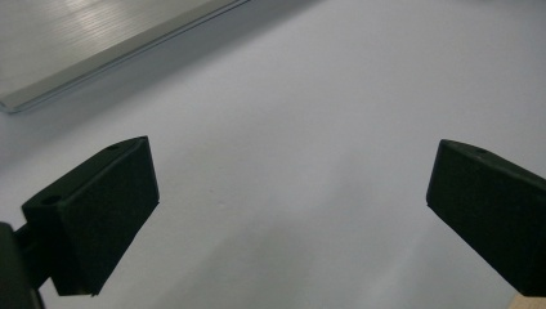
| the spot at pixel x=21, y=122 distance from viewpoint | 18.1 centimeters |
| far object the spot at pixel x=367, y=277 vs the spot at pixel x=205, y=101 | the spot at pixel x=205, y=101 |
| the spot at pixel x=381, y=135 distance from viewpoint | 17.4 centimeters |
| the spot at pixel x=442, y=157 camera depth | 8.4 centimeters |
| more distant: the spot at pixel x=468, y=294 or the spot at pixel x=470, y=111 | the spot at pixel x=470, y=111 |
